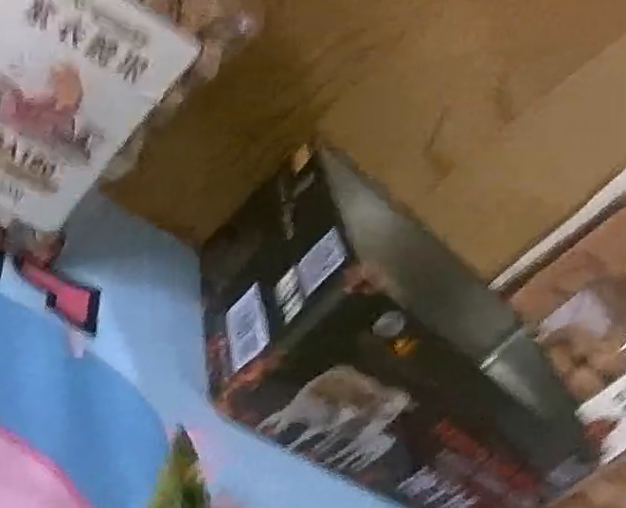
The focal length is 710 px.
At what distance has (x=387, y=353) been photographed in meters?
0.261

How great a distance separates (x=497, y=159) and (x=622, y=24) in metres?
0.116

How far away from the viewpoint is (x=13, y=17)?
18.5 centimetres

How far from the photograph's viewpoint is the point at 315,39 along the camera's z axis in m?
0.356

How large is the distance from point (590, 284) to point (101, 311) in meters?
0.337

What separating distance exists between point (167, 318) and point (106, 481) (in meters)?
0.098

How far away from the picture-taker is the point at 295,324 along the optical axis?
254 millimetres

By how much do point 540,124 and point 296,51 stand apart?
0.502 feet

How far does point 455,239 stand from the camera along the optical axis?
45.4 centimetres

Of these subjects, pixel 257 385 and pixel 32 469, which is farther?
pixel 257 385

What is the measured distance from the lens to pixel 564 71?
15.14 inches

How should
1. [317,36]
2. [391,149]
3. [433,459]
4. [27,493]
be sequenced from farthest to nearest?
[391,149]
[317,36]
[433,459]
[27,493]

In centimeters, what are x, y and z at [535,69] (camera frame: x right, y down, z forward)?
(12.7, -10.9, 38.2)

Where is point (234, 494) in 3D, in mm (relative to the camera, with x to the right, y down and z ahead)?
(-27, 84, 236)

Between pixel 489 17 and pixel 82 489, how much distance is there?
30.8cm

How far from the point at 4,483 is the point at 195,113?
231 mm

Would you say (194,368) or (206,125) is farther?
(206,125)

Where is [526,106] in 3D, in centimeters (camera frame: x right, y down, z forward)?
(12.5, -9.0, 39.8)

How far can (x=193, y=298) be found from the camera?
31.3 centimetres

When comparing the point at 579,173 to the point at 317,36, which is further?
the point at 579,173

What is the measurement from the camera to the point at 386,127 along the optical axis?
395mm

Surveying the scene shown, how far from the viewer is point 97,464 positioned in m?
0.198

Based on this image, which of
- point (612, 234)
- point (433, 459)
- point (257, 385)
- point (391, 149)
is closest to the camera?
point (257, 385)
